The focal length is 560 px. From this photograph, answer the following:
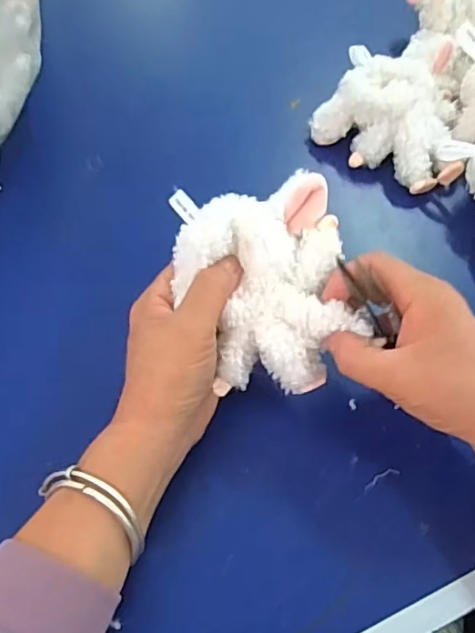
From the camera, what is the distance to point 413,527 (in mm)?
336

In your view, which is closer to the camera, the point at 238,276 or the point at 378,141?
the point at 238,276

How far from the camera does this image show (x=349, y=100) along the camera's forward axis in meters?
0.481

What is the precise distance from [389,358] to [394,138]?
243 mm

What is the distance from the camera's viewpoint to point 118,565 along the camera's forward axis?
30.5 cm

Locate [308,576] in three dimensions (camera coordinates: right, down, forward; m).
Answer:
(0.044, 0.161, 0.328)

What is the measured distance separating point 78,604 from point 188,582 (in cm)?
6.7

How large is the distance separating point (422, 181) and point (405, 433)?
217 mm

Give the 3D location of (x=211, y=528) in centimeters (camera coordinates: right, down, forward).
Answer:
(-1.6, 13.3, 33.9)

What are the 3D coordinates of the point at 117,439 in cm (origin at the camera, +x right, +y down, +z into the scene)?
(-6.8, 7.1, 32.0)

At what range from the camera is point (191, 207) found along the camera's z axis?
366mm

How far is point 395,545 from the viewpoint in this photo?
1.088 ft

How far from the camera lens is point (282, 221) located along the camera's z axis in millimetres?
345

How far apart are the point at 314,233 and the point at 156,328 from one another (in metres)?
0.111

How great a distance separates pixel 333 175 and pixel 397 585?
33.1 cm

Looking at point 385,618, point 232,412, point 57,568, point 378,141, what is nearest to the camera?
point 57,568

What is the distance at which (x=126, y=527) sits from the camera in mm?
304

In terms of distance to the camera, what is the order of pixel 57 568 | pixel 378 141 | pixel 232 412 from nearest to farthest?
pixel 57 568, pixel 232 412, pixel 378 141

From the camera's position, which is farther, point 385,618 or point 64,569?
point 385,618

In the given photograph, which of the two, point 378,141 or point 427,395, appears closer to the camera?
point 427,395

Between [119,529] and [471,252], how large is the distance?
1.102 ft

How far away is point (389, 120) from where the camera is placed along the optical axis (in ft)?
1.562

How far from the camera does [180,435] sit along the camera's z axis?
12.98 inches
